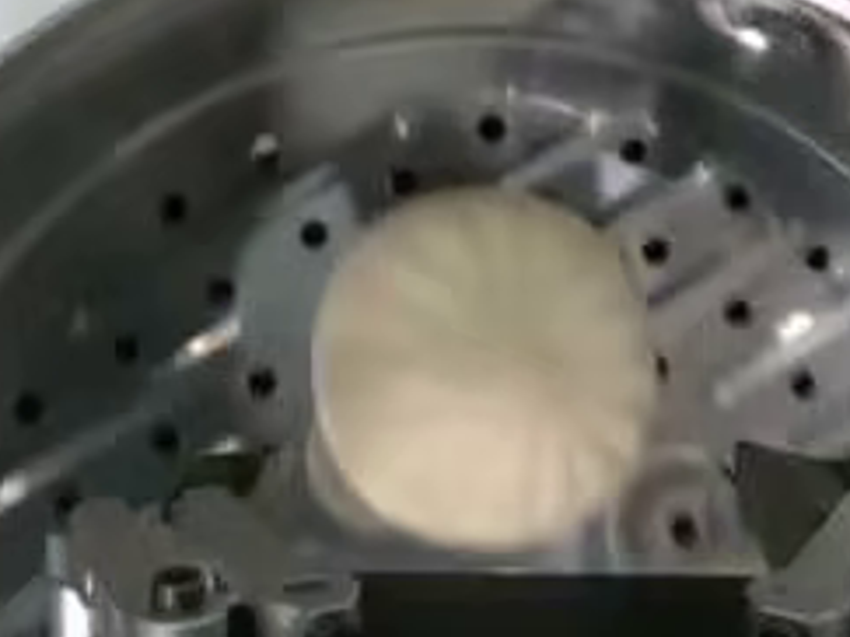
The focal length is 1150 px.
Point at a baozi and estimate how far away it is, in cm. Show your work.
Location: (480, 369)
Opposite edges: (308, 362), (658, 375)
Apparent span = √((658 − 308)² + (375 − 362)²) = 350 px
Real span ≈ 7.2 cm
Depth = focal length × real span ÷ apparent span = 1150 × 7.2 ÷ 350 = 23.7 cm
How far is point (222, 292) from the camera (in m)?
0.266
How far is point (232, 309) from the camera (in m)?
0.266
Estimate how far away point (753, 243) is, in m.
0.277
